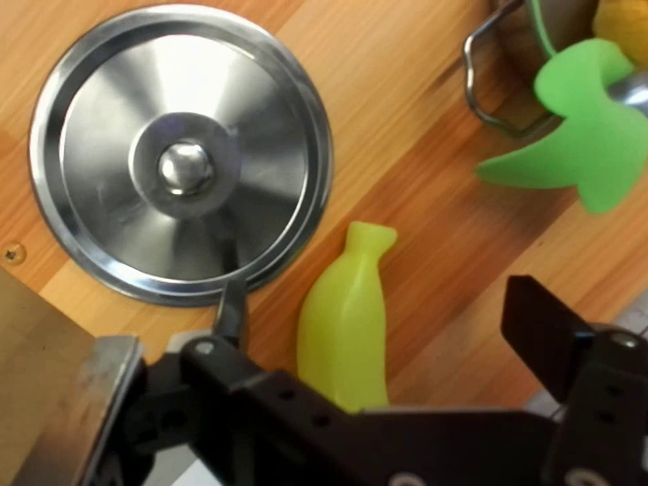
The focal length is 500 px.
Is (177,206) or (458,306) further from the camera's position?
(458,306)

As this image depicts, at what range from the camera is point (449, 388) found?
20.4cm

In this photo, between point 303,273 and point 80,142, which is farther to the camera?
point 303,273

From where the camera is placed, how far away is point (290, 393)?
0.296ft

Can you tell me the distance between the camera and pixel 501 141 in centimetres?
18.2

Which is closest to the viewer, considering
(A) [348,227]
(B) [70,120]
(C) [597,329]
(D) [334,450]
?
(D) [334,450]

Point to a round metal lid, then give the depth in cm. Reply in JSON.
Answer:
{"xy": [261, 128], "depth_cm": 16.4}

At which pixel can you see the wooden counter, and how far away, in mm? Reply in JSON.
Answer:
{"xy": [424, 175], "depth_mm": 181}

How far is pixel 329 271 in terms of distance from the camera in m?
0.178

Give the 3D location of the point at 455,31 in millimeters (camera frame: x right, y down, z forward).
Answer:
(45, -72, 171)

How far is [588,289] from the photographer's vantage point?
20.2 cm

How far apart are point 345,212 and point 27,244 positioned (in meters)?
0.110

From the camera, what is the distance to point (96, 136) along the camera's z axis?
0.156m

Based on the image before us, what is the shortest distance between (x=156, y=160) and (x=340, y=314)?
3.15 inches

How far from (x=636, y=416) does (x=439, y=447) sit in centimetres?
3.3

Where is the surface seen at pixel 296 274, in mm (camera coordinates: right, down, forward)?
(-10, 12, 182)

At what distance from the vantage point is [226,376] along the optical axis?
0.099 m

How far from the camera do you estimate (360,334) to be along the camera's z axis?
17.0 centimetres

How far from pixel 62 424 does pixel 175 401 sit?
23mm

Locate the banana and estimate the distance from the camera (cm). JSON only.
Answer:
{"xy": [342, 323], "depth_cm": 16.8}
